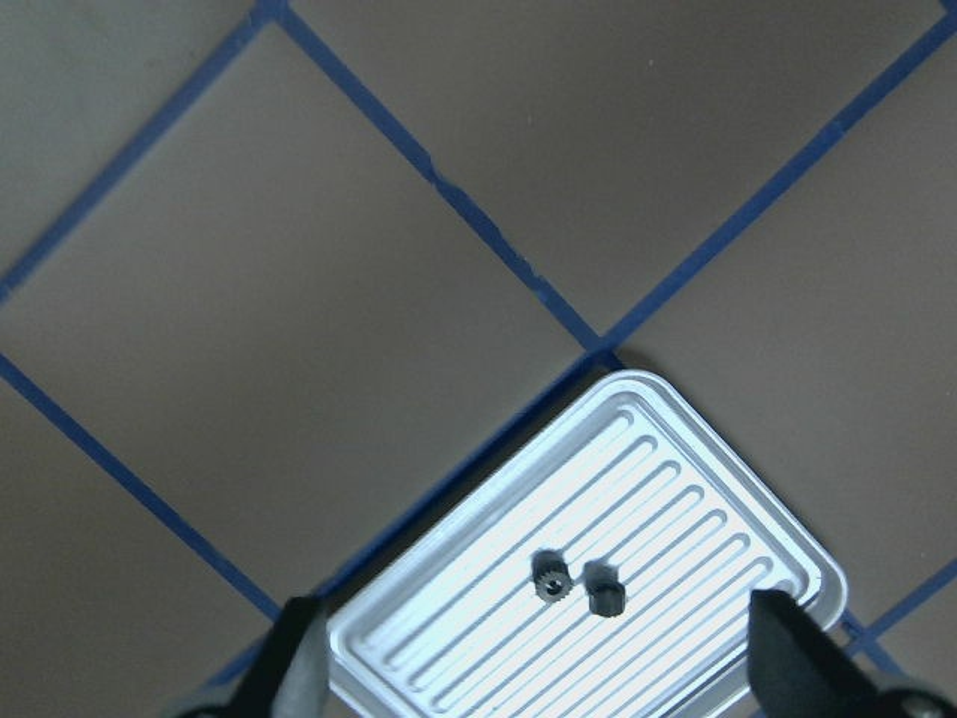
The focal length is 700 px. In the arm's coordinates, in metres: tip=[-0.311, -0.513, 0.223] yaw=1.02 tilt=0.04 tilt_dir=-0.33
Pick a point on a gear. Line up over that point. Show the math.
Gear: at (551, 573)
Going straight down, the gripper lands at: (500, 404)
Gap right in the image ≈ 0.026 m
Gap up in the image ≈ -0.096 m
Image right, in the arm's axes = (cos(yaw), sin(yaw)) = (cos(1.02), sin(1.02)) = (0.523, 0.852)
Image up, in the arm's axes = (-sin(yaw), cos(yaw)) = (-0.852, 0.523)
Move = gap right × image right + gap up × image up = 0.026 × (0.523, 0.852) + (-0.096) × (-0.852, 0.523) = (0.095, -0.028) m
Goal = tip + move = (-0.311, -0.513) + (0.095, -0.028) = (-0.216, -0.541) m
Distance to move = √(0.095² + (-0.028)²) = 0.099 m
Lined up before the move (within 0.02 m)? 0.099 ≥ 0.02, so no
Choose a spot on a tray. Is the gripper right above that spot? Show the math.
Tray: at (642, 450)
Going straight down, the gripper lands at: (500, 404)
Gap right in the image ≈ 0.076 m
Gap up in the image ≈ -0.027 m
Image right, in the arm's axes = (cos(yaw), sin(yaw)) = (cos(1.02), sin(1.02)) = (0.523, 0.852)
Image up, in the arm's axes = (-sin(yaw), cos(yaw)) = (-0.852, 0.523)
Move = gap right × image right + gap up × image up = 0.076 × (0.523, 0.852) + (-0.027) × (-0.852, 0.523) = (0.063, 0.051) m
Goal = tip + move = (-0.311, -0.513) + (0.063, 0.051) = (-0.248, -0.462) m
Distance to move = √(0.063² + 0.051²) = 0.081 m
Lined up (within 0.02 m)? 0.081 ≥ 0.02, so no
